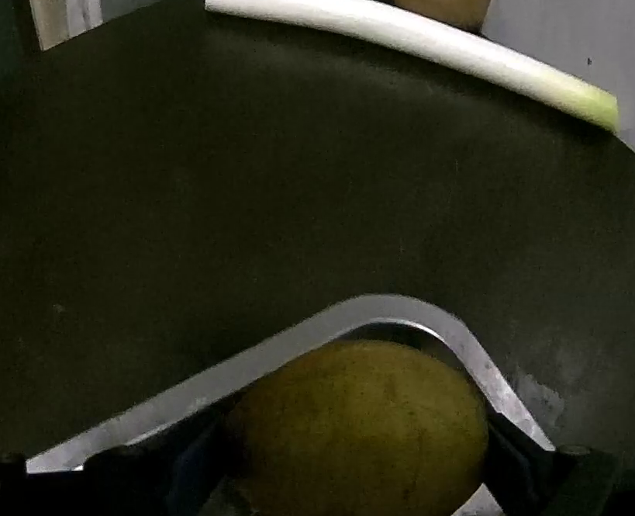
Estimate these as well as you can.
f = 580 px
Which of these is closer to the viewer: point (359, 306) or the white leek stalk located at (409, 37)? Format: JSON
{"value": "point (359, 306)"}
Can you see whether point (44, 395) or point (605, 146) is farther from the camera? Format: JSON
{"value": "point (605, 146)"}
Which is farther from the spot the photo was taken from, the metal tray located at (470, 352) or the dark round table located at (113, 211)? Format: JSON
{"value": "dark round table"}
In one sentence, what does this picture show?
A gripper holds a rounded, yellowish-brown object over a metal tray on a dark table, with a long white stalk that looks like a leek lying near the table's far edge.
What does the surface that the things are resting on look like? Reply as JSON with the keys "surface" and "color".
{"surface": "table with a curved edge", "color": "dark, nearly black"}
Please tell me the depth of the point located at (359, 441) as seen from the camera. (Unit: cm) Format: JSON
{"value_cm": 12}
